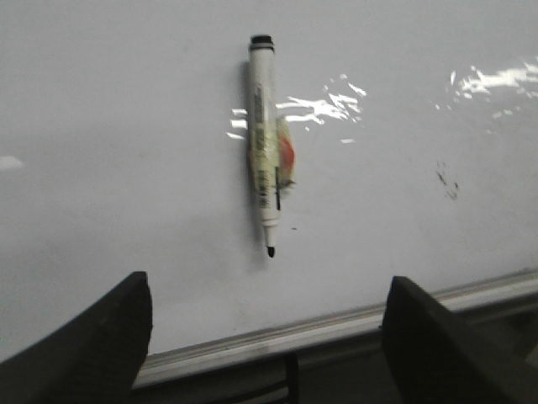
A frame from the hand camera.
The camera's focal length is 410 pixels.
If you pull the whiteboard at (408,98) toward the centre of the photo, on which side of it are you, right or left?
left
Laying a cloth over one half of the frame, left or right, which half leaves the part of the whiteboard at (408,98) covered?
right
